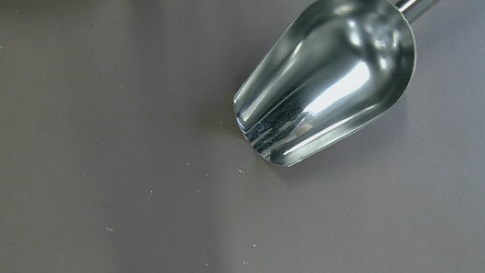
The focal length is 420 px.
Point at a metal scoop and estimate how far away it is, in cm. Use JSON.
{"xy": [340, 65], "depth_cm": 32.6}
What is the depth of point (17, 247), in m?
0.351
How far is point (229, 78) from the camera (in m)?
0.349
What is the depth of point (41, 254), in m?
0.351
